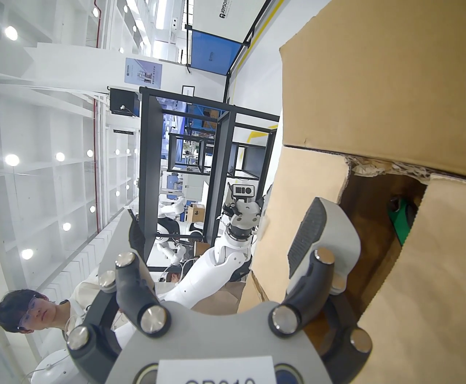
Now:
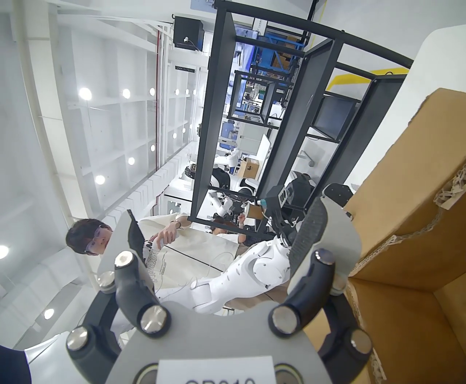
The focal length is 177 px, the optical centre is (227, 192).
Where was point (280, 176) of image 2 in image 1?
[215, 213]
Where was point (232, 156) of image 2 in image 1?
[177, 204]
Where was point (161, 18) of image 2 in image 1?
[96, 89]
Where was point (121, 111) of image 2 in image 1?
[54, 175]
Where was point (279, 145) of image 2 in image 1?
[213, 188]
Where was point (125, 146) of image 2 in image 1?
[58, 211]
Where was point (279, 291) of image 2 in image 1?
hidden
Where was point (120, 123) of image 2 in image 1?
[51, 188]
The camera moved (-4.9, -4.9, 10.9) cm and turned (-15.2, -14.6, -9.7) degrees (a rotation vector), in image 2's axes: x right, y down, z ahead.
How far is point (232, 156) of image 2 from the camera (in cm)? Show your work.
In image 1: (177, 204)
Lens distortion: small
Without the rotation = (177, 204) rotated by (15.2, 14.6, 9.7) degrees = (226, 152)
Parallax in x = 226 - 232 = -6 px, too small to triangulate
Depth by eye ~ 150.7 cm
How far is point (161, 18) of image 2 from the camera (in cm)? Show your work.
In image 1: (96, 89)
Lens distortion: too large to triangulate
Depth by eye ~ 241.3 cm
